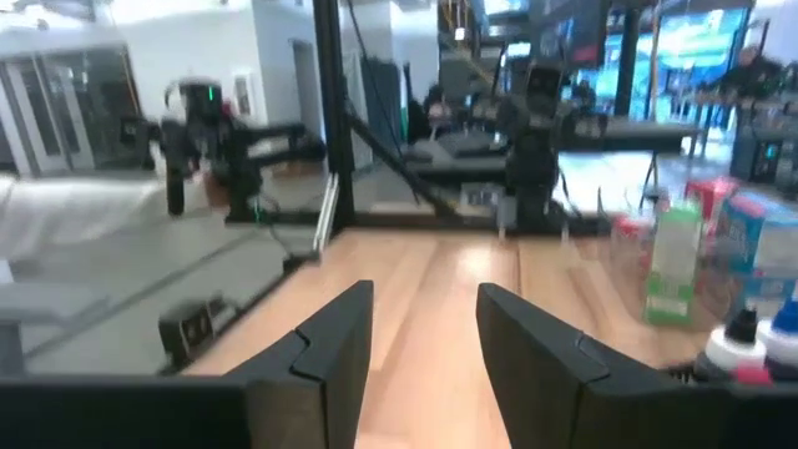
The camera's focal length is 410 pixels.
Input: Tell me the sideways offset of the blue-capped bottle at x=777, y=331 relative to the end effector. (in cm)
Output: right 23.2
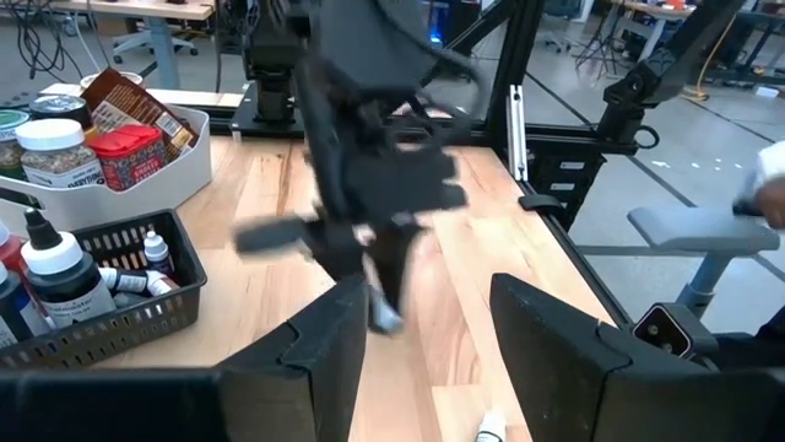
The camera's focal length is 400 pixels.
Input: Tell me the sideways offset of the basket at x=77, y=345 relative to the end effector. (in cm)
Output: left 22.6
